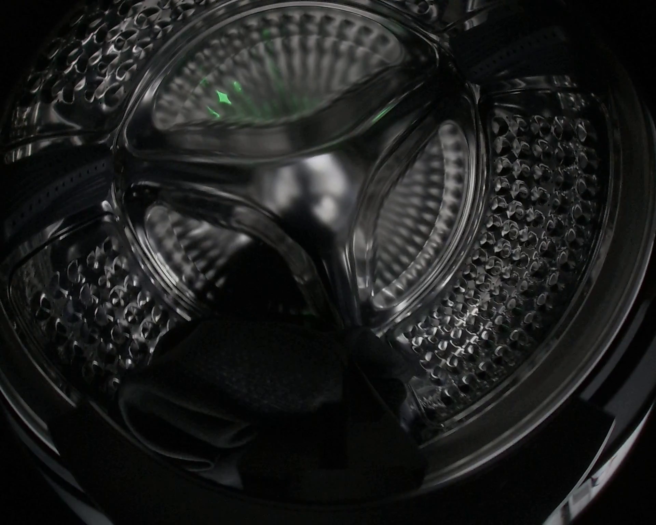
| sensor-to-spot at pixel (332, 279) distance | 20.8cm |
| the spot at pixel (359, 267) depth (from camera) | 21.0cm |
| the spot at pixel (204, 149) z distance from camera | 13.4cm |
